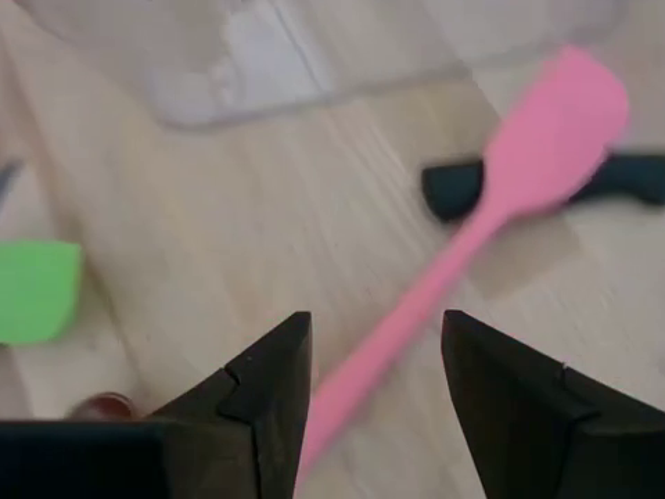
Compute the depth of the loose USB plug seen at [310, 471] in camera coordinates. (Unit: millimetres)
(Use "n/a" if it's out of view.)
n/a
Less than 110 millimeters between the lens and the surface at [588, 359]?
nope
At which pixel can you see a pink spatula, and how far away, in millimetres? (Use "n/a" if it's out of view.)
[496, 208], 178 millimeters
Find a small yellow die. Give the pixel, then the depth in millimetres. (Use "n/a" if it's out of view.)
n/a
